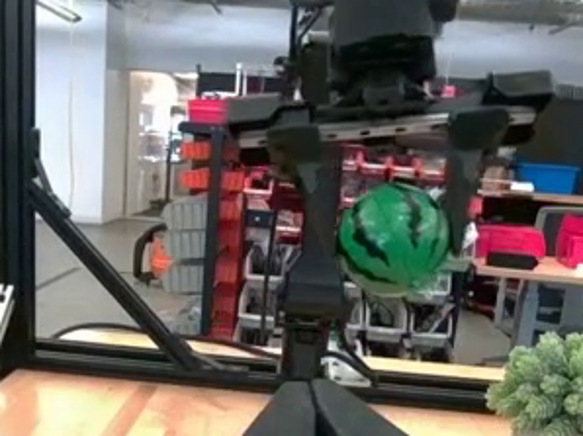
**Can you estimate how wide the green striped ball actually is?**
5.7 cm.

